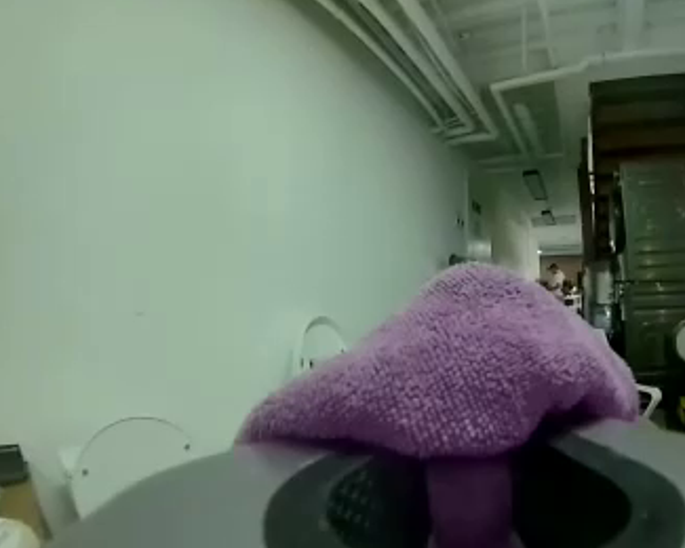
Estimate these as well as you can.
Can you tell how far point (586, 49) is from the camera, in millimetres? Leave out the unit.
1433

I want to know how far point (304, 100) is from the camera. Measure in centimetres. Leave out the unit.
149.3

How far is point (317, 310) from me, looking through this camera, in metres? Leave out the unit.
1.598

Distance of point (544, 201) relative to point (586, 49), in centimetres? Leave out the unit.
248.1

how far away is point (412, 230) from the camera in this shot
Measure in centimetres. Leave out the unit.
225.5

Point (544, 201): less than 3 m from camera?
no

